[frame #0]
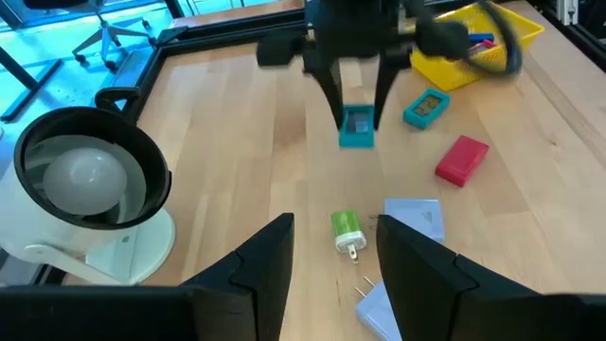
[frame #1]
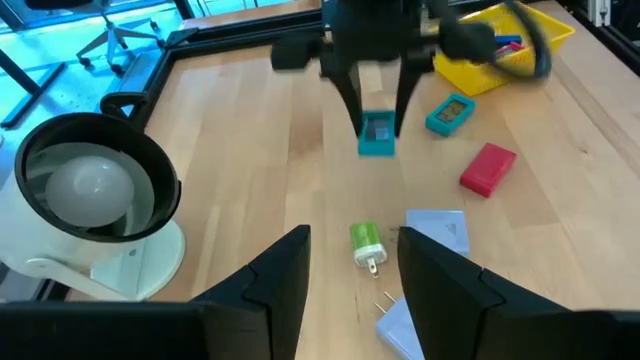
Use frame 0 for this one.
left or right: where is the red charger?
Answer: Right.
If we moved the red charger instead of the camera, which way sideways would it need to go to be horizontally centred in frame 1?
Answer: Left.
